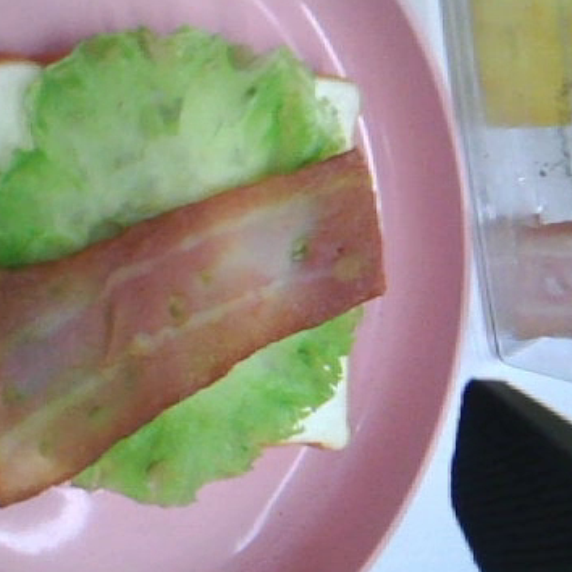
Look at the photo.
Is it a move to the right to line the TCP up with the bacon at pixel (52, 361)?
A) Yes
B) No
B
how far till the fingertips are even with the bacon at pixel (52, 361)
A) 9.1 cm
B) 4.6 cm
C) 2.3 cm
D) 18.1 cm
B
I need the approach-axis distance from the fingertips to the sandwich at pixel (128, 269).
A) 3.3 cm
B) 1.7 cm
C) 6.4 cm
C
